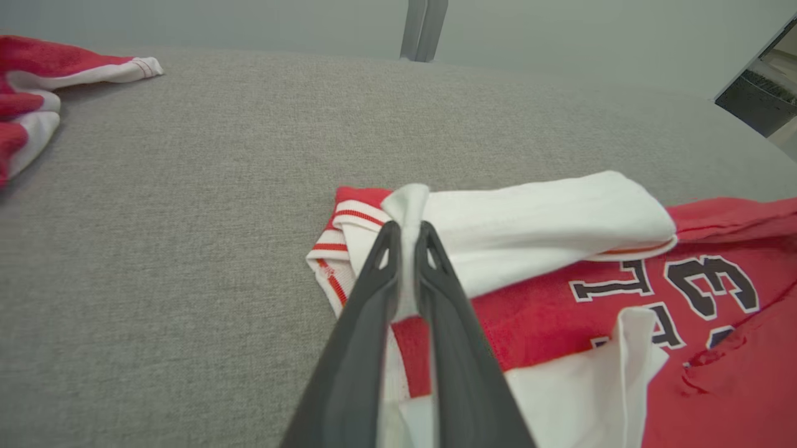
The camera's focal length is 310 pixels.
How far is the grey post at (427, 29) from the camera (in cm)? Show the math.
Actual span ≈ 7.5 cm
Edge pixels: (404, 26), (440, 32)
Span in the image = √((440 − 404)² + (32 − 26)²) = 36 px
Distance = focal length × actual span / span in the image = 310 × 7.5 / 36 = 64.6 cm
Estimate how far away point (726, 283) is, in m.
0.20
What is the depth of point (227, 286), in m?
0.14
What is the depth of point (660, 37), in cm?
72.3
